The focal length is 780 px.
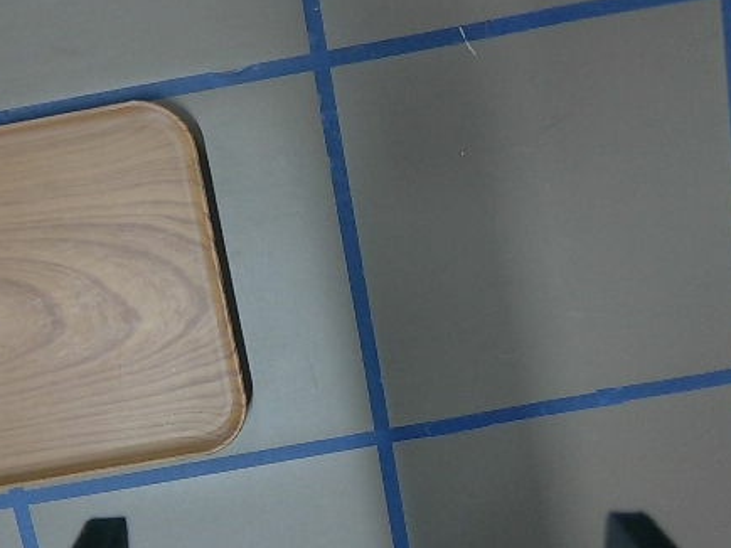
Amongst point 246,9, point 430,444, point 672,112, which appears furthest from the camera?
point 430,444

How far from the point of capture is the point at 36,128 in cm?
45.1

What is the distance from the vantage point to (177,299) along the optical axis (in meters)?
0.478

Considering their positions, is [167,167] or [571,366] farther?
[571,366]

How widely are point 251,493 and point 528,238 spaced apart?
0.242 meters

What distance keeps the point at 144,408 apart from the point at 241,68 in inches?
8.75

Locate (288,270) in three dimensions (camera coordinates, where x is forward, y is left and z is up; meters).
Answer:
(0.483, 0.048, 0.002)

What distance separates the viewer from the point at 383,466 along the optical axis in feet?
1.689

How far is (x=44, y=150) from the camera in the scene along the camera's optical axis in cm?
45.4

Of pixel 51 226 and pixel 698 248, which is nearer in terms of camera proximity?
pixel 51 226

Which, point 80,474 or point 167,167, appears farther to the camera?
point 80,474

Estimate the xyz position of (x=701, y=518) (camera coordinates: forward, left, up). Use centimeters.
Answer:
(54.0, -22.2, -16.2)

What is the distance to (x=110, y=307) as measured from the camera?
0.476m

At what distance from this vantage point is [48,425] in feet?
1.605

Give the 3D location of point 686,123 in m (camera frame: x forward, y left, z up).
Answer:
(0.484, -0.193, 0.091)

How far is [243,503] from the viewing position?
0.513m

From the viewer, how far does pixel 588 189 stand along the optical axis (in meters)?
0.488

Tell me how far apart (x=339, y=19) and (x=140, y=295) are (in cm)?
20.7

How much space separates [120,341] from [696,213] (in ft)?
1.201

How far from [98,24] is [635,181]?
0.337 meters

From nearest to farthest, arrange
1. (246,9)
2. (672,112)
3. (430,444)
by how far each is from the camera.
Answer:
1. (246,9)
2. (672,112)
3. (430,444)

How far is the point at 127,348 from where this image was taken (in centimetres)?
48.3

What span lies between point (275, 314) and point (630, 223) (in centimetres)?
22.7
